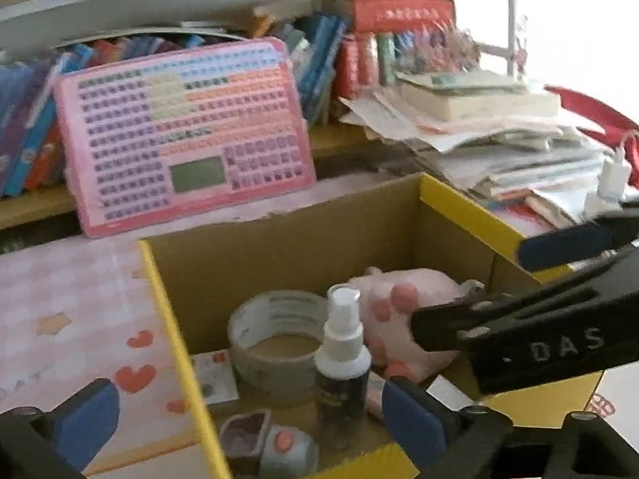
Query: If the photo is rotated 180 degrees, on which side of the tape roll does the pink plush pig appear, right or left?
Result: left
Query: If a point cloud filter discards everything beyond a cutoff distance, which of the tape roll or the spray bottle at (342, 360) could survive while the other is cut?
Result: the spray bottle
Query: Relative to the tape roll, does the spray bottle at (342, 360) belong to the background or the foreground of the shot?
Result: the foreground
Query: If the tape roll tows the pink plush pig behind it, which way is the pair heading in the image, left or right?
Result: left
